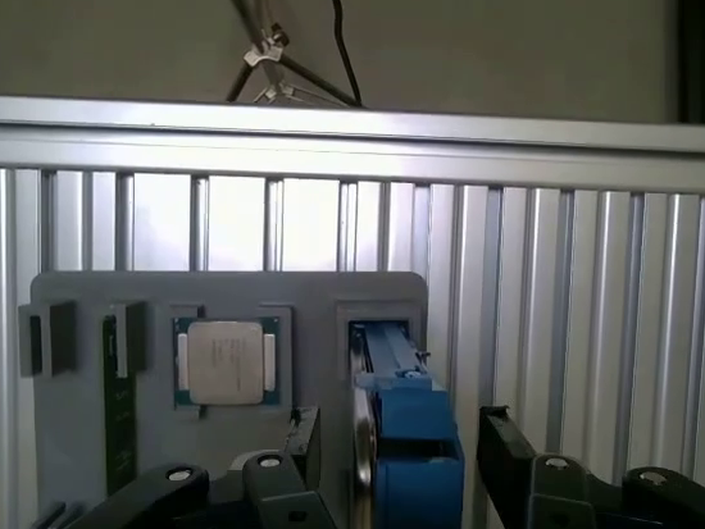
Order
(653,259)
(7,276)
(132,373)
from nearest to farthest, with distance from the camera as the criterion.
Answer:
(132,373)
(7,276)
(653,259)

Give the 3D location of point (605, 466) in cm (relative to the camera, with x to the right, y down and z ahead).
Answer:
(14.6, 11.7, 28.7)

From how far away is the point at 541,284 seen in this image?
11.33 inches

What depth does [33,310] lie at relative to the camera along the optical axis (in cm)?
24.3

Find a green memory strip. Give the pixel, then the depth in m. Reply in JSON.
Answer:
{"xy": [118, 406], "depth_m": 0.253}

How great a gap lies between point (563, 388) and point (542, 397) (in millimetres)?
13

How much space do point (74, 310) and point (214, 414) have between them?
3.52 inches

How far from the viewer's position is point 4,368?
270 millimetres

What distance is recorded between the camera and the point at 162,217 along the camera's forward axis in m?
0.277

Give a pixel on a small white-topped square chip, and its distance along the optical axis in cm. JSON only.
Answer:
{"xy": [224, 361], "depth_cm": 25.8}

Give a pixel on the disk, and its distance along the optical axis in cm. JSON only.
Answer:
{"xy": [404, 477], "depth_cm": 11.9}

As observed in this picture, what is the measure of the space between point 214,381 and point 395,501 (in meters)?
0.160

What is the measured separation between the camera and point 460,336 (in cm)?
28.4

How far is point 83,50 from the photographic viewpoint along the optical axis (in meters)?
1.084

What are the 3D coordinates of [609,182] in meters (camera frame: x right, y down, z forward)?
(0.149, -0.048, 0.291)

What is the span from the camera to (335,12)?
108.5cm

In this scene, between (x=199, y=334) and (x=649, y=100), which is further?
(x=649, y=100)

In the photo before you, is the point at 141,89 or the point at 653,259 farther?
the point at 141,89

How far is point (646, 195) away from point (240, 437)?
26.8 cm

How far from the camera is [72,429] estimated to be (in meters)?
0.265
